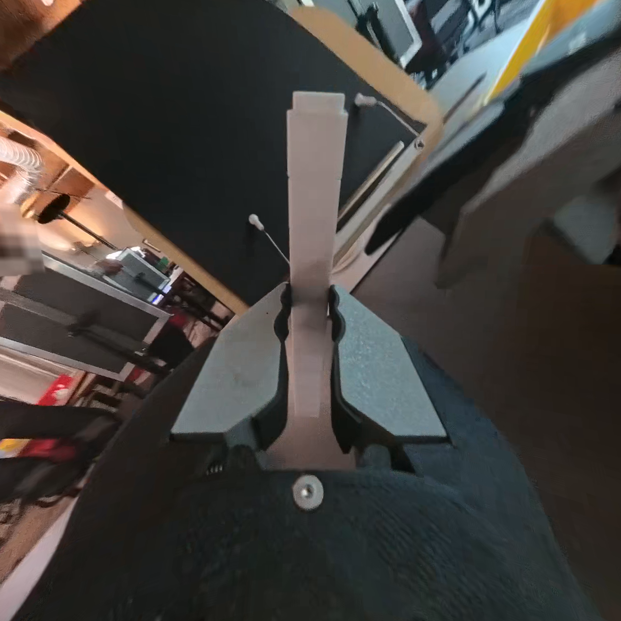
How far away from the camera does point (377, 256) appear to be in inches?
14.37

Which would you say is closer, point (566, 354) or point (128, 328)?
point (566, 354)

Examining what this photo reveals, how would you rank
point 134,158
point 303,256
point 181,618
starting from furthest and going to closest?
1. point 134,158
2. point 303,256
3. point 181,618

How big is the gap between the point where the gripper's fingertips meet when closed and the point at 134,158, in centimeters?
28.5

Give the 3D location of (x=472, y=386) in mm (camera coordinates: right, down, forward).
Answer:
(121, 57, 194)

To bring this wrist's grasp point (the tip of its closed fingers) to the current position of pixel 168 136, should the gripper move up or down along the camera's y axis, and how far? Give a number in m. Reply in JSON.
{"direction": "up", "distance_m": 0.182}

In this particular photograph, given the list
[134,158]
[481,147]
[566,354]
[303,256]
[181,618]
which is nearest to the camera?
[181,618]

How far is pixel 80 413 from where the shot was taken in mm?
1351

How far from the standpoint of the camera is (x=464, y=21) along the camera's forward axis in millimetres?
2036

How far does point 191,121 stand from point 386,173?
0.227 meters

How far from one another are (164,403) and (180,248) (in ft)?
0.827

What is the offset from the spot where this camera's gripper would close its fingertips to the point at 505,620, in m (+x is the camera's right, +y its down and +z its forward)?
(0.028, 0.058, -0.116)

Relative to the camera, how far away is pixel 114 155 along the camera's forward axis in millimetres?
291

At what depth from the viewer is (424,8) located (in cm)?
184.9

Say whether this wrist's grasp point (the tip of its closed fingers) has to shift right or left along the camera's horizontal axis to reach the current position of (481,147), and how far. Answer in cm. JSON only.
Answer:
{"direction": "right", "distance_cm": 9.0}

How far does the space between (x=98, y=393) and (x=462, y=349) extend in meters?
2.517

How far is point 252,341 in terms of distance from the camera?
0.093m

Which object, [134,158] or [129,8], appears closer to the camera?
[134,158]

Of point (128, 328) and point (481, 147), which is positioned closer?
point (481, 147)

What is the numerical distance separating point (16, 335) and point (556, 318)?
0.923 metres

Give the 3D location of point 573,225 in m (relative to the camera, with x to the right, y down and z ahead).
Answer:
(0.095, -0.031, 0.094)

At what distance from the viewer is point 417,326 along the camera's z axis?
257 millimetres

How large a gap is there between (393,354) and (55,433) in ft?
6.760

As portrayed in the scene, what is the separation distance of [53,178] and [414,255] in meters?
6.737

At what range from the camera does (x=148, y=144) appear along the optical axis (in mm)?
292

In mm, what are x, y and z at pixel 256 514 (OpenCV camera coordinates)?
(-10, 37, 47)

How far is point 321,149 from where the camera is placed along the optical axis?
3.48 inches
